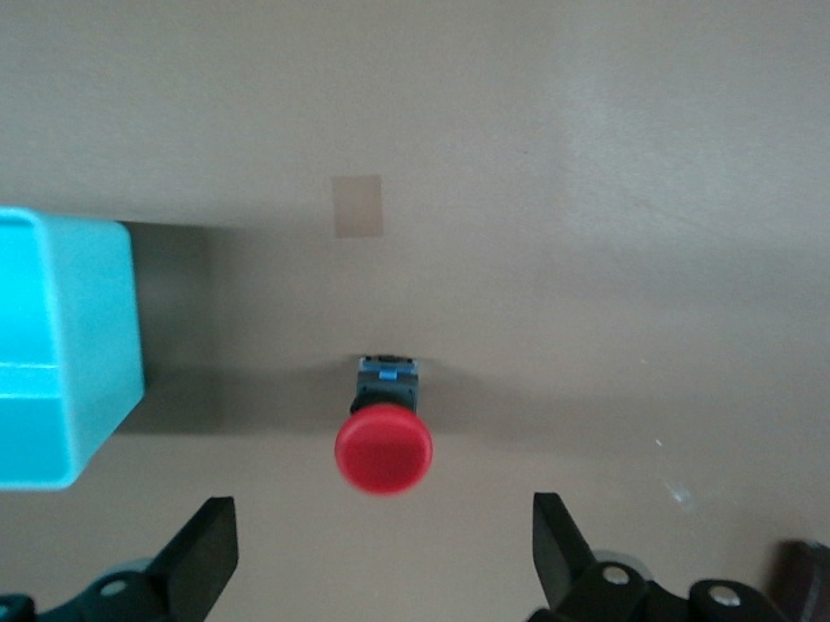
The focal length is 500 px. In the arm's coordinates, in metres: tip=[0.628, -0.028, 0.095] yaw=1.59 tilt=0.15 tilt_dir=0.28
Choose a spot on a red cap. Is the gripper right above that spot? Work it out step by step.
Red cap: pixel (384, 443)
Going straight down, the gripper lands at: (389, 456)
Gap right in the picture ≈ -0.001 m
Gap up in the picture ≈ 0.006 m
Picture right, in the arm's axes = (cos(yaw), sin(yaw)) = (cos(1.59), sin(1.59)) = (-0.019, 1.000)
Picture up, in the arm's axes = (-sin(yaw), cos(yaw)) = (-1.000, -0.019)
Move = gap right × picture right + gap up × picture up = -0.001 × (-0.019, 1.000) + 0.006 × (-1.000, -0.019) = (-0.006, -0.001) m
Target = tip + move = (0.628, -0.028) + (-0.006, -0.001) = (0.622, -0.029) m
Length of the move = √((-0.006)² + (-0.001)²) = 0.006 m
Lined up (within 0.02 m)? 0.006 < 0.02, so yes
